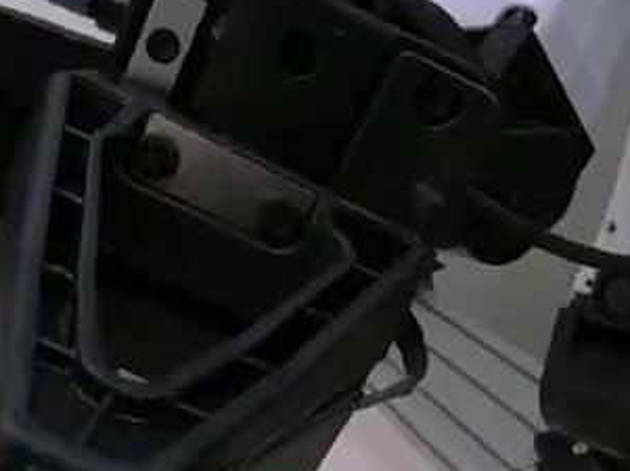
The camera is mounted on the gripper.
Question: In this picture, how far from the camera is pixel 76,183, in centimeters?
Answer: Its depth is about 11.3 centimeters.

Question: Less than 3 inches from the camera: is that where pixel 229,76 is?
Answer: no

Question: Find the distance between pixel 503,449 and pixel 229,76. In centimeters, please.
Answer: Around 49.5 centimeters.

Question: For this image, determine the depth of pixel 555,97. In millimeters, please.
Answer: Looks like 268 millimeters.

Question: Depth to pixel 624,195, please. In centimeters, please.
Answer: 40.0 centimeters or so.

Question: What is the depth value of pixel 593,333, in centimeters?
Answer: Depth: 40.2 centimeters.

